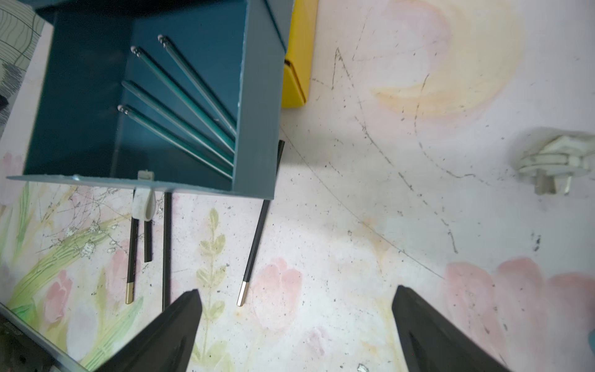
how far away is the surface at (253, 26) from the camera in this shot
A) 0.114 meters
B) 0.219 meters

A) 0.114 meters

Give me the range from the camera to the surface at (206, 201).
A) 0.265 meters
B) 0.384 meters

A) 0.265 meters

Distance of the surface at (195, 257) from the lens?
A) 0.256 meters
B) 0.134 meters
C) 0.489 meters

A) 0.256 meters

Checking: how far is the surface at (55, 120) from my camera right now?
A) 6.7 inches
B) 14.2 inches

A) 6.7 inches

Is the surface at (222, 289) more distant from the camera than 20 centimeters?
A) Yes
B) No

A) Yes

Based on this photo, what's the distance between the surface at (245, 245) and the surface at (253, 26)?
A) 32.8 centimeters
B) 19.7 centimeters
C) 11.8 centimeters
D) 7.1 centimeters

B) 19.7 centimeters

